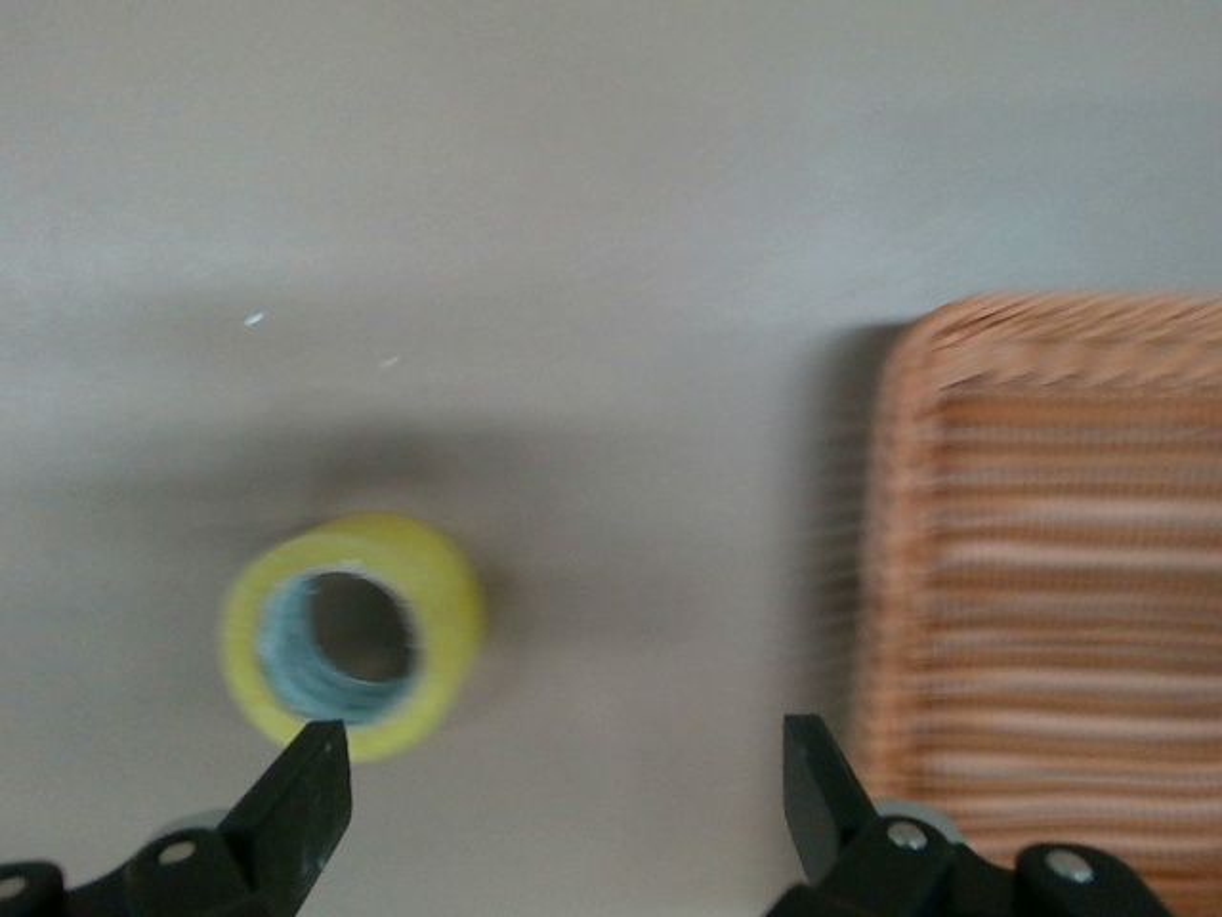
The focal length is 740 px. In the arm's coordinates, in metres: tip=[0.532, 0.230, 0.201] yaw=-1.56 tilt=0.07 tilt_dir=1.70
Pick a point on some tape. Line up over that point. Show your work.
Tape: at (350, 639)
Spot straight below the gripper: (616, 539)
Offset right in the picture ≈ -0.128 m
Offset up in the picture ≈ -0.046 m
Picture right, in the arm's axes = (cos(yaw), sin(yaw)) = (cos(-1.56), sin(-1.56)) = (0.011, -1.000)
Picture up, in the arm's axes = (-sin(yaw), cos(yaw)) = (1.000, 0.011)
Move = offset right × picture right + offset up × picture up = -0.128 × (0.011, -1.000) + (-0.046) × (1.000, 0.011) = (-0.047, 0.127) m
Target = tip + move = (0.532, 0.230) + (-0.047, 0.127) = (0.485, 0.357) m
Distance to move = √((-0.047)² + 0.127²) = 0.135 m
Lined up before moving (within 0.02 m)? 0.135 ≥ 0.02, so no
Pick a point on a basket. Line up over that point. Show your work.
Basket: at (1053, 595)
Spot straight below the gripper: (616, 539)
Offset right in the picture ≈ 0.201 m
Offset up in the picture ≈ -0.027 m
Picture right, in the arm's axes = (cos(yaw), sin(yaw)) = (cos(-1.56), sin(-1.56)) = (0.011, -1.000)
Picture up, in the arm's axes = (-sin(yaw), cos(yaw)) = (1.000, 0.011)
Move = offset right × picture right + offset up × picture up = 0.201 × (0.011, -1.000) + (-0.027) × (1.000, 0.011) = (-0.025, -0.201) m
Target = tip + move = (0.532, 0.230) + (-0.025, -0.201) = (0.507, 0.029) m
Distance to move = √((-0.025)² + (-0.201)²) = 0.203 m
Lined up before moving (within 0.02 m)? 0.203 ≥ 0.02, so no
